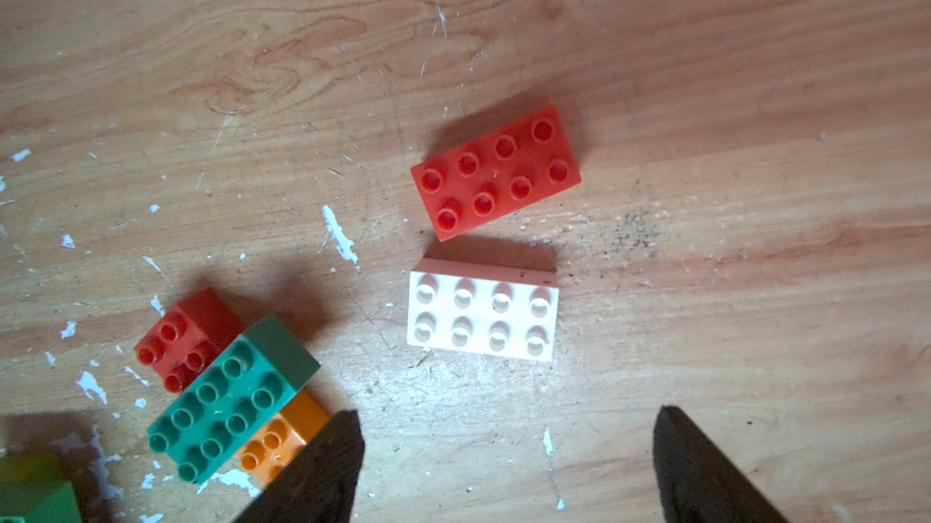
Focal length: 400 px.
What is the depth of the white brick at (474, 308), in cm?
17.2
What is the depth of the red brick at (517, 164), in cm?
16.1
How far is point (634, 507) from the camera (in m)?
0.203
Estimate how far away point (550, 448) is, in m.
0.200
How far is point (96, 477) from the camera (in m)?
0.217
